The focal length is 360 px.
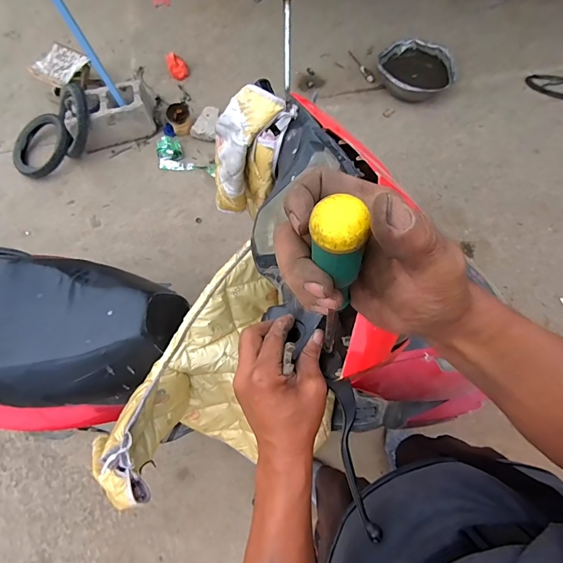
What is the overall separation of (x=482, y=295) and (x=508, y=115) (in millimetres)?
1437

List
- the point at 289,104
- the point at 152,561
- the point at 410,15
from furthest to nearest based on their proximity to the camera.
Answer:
the point at 410,15 > the point at 152,561 > the point at 289,104

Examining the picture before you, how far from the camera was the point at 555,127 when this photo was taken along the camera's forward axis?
1246mm

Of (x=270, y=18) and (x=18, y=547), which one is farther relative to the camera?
(x=270, y=18)

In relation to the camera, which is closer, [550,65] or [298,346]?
[298,346]

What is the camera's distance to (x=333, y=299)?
0.707 feet

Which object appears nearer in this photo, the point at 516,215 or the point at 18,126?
the point at 516,215

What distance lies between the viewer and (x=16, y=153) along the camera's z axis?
148.1 centimetres

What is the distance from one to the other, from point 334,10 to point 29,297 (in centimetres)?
160.8

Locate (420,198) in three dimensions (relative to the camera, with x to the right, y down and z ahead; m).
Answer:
(0.523, -0.312, 1.369)

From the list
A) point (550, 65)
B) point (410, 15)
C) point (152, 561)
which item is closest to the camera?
point (152, 561)

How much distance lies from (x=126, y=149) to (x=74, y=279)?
0.965 meters

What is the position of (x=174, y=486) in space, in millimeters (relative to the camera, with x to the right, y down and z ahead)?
(-341, 656, 1165)

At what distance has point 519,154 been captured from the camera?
1.291 meters

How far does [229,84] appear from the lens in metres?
1.574

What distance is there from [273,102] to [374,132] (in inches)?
42.02

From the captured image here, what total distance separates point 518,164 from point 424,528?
1.329 m

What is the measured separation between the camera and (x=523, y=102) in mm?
1298

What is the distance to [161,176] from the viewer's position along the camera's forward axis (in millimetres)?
1509

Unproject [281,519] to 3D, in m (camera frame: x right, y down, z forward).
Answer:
(0.000, 0.198, 0.303)

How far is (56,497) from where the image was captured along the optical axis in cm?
117.2

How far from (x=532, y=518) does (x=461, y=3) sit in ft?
5.693

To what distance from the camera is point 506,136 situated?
4.330 feet
